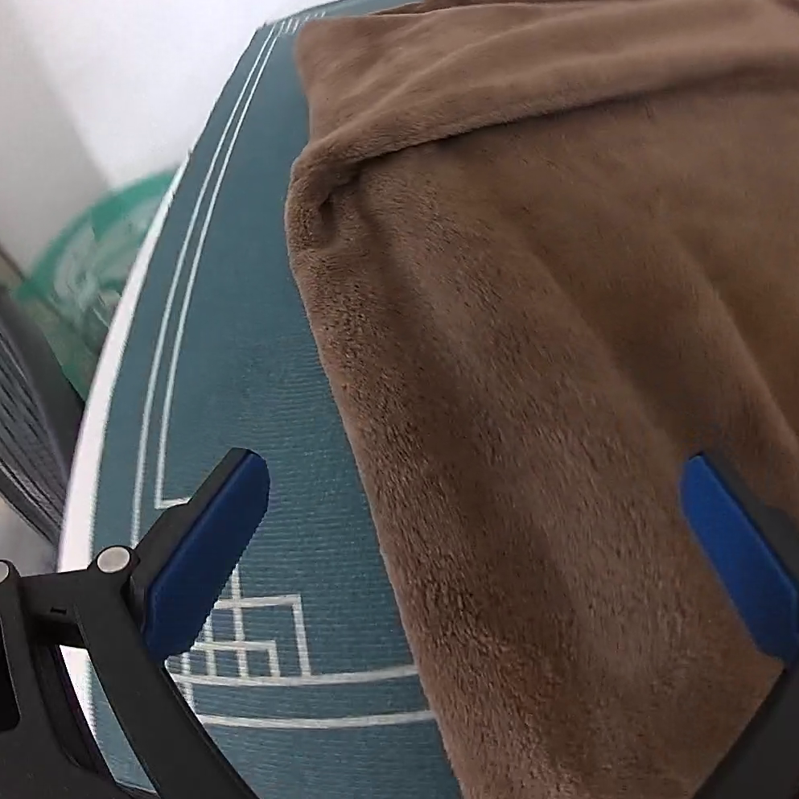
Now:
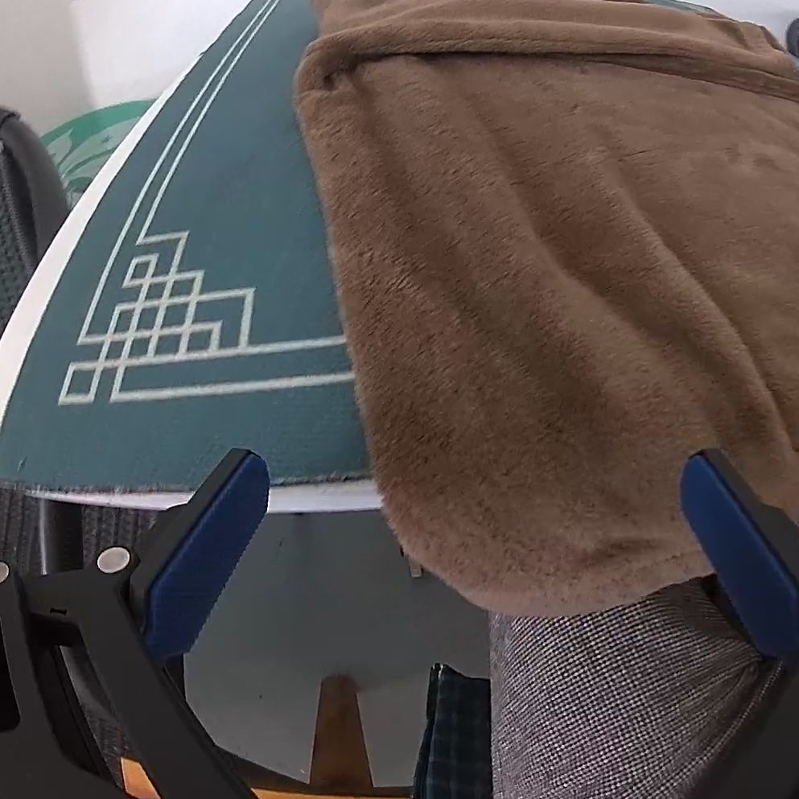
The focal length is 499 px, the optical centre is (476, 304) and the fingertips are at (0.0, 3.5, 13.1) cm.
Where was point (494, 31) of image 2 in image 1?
[528, 91]
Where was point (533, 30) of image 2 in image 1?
[578, 78]
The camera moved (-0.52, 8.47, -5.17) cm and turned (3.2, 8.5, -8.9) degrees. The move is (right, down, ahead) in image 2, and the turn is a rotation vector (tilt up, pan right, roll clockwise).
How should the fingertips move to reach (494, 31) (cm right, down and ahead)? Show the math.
Same point in image 1: (528, 91)
Lens distortion: too large to triangulate
Estimated depth ~ 28.0 cm
Right of the camera ~ 1.1 cm
Down from the camera ~ -17.1 cm
From the fingertips = (right, down, depth) - fingertips = (1.1, -17.1, 28.0) - (0.0, 3.5, 13.1) = (1.1, -20.6, 14.9) cm
Would closing now pinch that exact spot? no
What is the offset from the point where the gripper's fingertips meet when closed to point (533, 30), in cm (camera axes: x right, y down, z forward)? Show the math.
Same point in image 1: (578, 78)
Lens distortion: too large to triangulate
Estimated depth ~ 28.6 cm
Right of the camera ~ 3.7 cm
Down from the camera ~ -17.7 cm
From the fingertips = (right, down, depth) - fingertips = (3.7, -17.7, 28.6) - (0.0, 3.5, 13.1) = (3.7, -21.2, 15.5) cm
Would closing now pinch that exact spot? no
